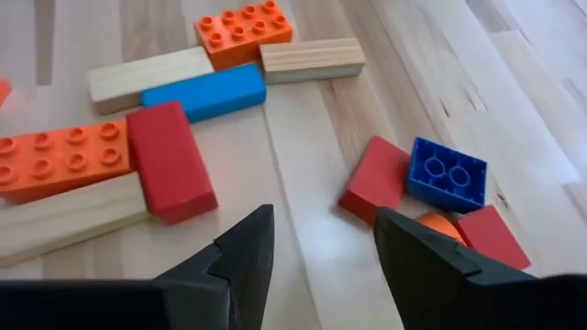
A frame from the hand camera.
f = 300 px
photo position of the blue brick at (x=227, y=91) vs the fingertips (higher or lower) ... higher
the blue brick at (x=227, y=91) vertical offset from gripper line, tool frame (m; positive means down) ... -0.03
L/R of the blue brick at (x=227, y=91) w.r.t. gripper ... left
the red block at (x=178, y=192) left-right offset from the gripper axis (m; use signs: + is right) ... -0.07
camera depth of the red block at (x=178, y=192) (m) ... 0.15
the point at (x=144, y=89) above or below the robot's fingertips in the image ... above
